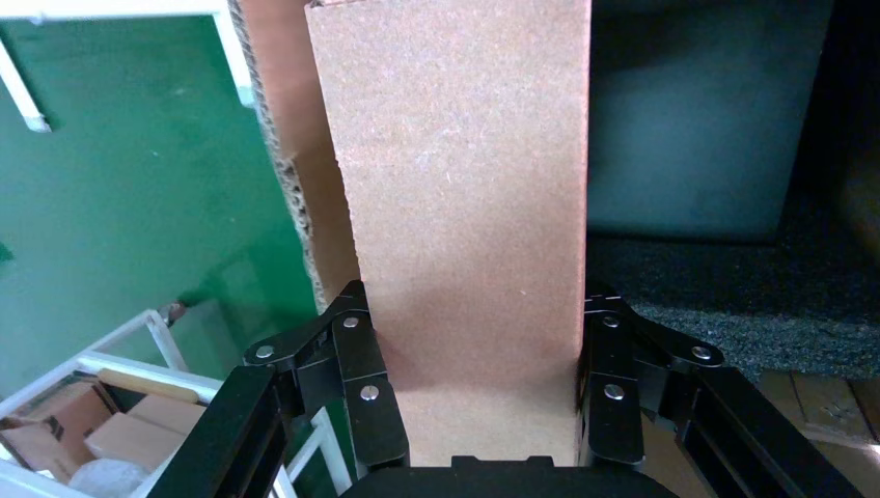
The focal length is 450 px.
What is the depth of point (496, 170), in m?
0.103
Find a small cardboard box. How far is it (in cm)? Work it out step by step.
Location: (463, 208)
Edge pixels: (353, 232), (584, 232)
Apparent span = 584 - 353 = 231 px
True span ≈ 5.7 cm
Depth = focal length × true span / apparent span = 450 × 5.7 / 231 = 11.1 cm
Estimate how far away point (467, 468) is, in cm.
7.7
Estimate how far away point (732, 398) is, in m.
0.098
